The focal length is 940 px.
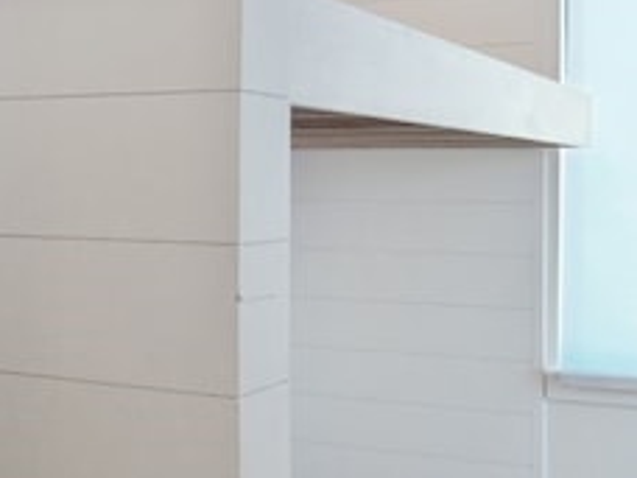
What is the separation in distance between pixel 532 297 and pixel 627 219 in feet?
1.24

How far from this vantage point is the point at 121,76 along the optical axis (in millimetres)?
1261

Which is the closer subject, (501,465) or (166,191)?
(166,191)

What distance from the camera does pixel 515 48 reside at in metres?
2.80

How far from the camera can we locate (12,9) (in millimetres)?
1352

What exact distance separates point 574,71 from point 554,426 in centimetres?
109

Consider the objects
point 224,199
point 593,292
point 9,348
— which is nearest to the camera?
point 224,199

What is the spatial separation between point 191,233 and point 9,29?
40 cm

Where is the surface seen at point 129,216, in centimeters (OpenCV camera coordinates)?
(-23, -3, 127)

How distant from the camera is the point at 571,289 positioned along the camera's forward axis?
2.80m

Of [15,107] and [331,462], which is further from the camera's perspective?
[331,462]

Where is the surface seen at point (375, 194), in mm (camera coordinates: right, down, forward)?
(195, -148, 3061)

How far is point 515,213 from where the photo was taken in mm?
2836

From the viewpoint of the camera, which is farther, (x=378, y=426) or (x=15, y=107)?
(x=378, y=426)

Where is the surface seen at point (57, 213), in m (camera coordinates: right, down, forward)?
(-0.34, -0.04, 1.34)

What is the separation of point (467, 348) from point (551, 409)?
321 millimetres

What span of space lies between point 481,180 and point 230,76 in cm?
182

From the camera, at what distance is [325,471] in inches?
126

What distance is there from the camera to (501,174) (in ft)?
9.34

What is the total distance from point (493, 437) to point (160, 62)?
202 cm

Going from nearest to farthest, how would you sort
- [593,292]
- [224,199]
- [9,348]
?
[224,199] < [9,348] < [593,292]

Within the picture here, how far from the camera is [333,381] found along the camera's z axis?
317cm

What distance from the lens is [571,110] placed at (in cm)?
245
